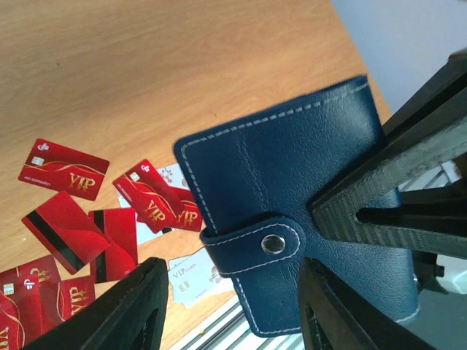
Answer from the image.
**After a 180-degree roll of the camera about its lens axis, is the red VIP card at [59, 222] pictured to the right or left of the wallet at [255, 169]?**
Right.

**To widen the gap between the red VIP card at [59, 222] and the wallet by nudging only the wallet, which side of the wallet do you touch, right or left, in the camera's view?**
Left.

**If the camera faces along -z, as in OpenGL, which would have the smaller z coordinate, the wallet or the red credit card at [55, 167]?**
The red credit card.

**Suppose the wallet and the red VIP card at [59, 222] traded spots. Would the wallet then be farther from the camera than the red VIP card at [59, 222]?**
Yes.

